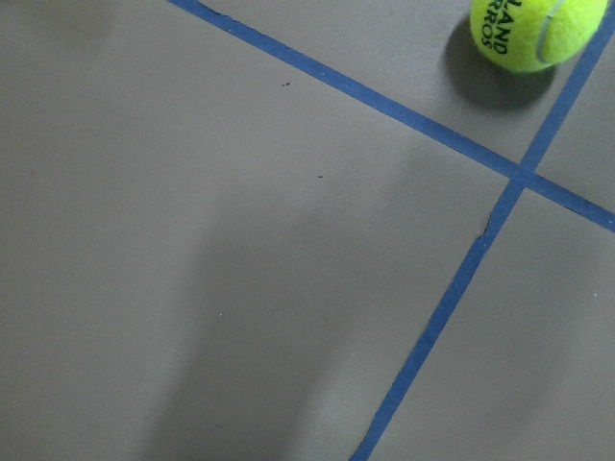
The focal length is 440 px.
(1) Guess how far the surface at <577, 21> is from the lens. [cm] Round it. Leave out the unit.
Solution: 22
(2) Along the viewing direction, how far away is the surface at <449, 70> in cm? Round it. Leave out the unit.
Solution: 28
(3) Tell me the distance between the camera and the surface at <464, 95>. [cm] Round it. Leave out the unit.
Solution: 28
